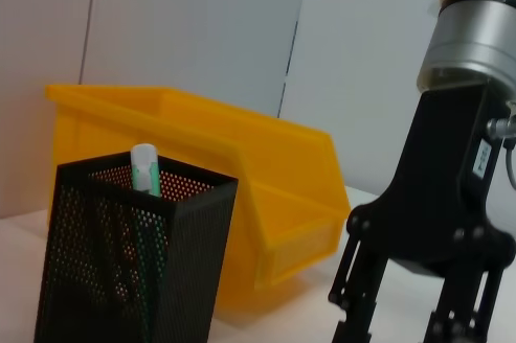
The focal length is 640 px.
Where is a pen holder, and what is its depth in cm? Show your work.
Position in the image: (128, 272)
Endpoints: (45, 256), (219, 281)
Size in pixels = √((219 - 45)² + (281 - 256)²) = 176 px
Actual size ≈ 9.5 cm
Depth = focal length × actual size / size in pixels = 640 × 9.5 / 176 = 34.5 cm
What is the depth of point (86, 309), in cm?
33.0
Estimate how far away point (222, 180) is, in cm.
37.2
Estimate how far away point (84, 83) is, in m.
0.571
